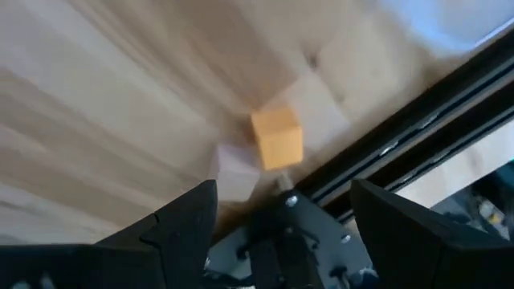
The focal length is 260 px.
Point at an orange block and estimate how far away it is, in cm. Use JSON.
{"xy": [277, 128], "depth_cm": 17.5}
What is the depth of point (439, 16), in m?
0.176
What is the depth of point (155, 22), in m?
0.142
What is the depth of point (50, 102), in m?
0.155
